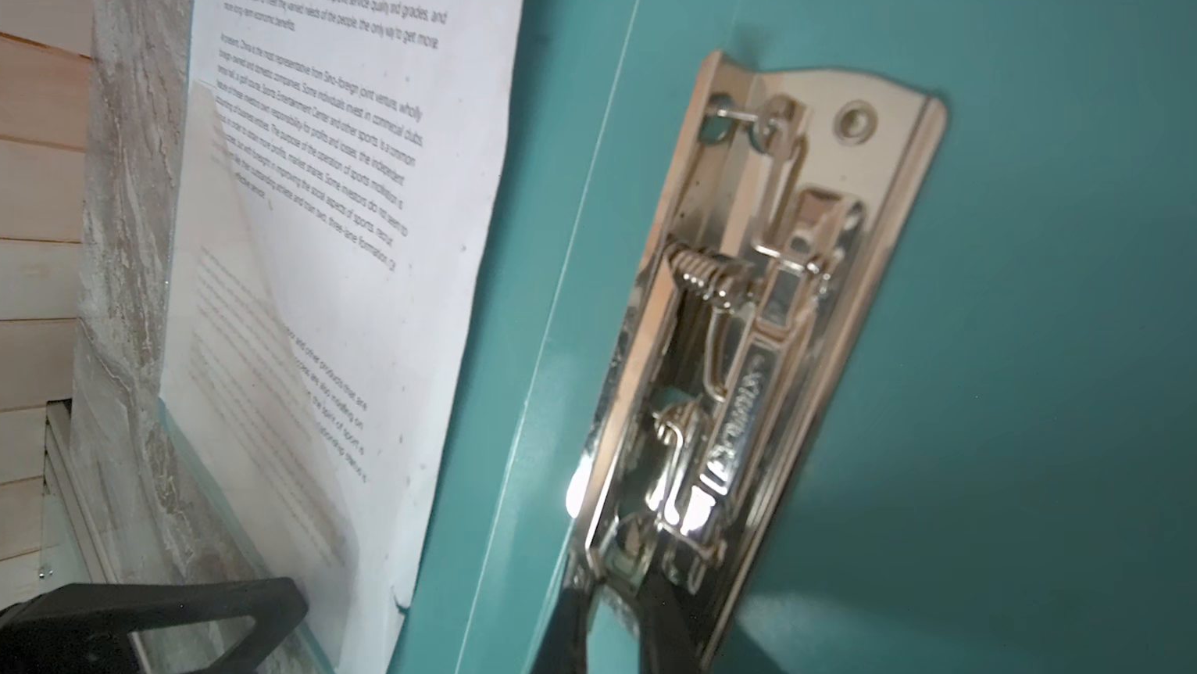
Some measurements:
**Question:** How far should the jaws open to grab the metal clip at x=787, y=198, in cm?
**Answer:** Probably around 3.5 cm.

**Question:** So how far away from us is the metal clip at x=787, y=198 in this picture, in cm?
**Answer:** Roughly 8.1 cm.

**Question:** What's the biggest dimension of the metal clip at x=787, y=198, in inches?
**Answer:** Roughly 3.6 in.

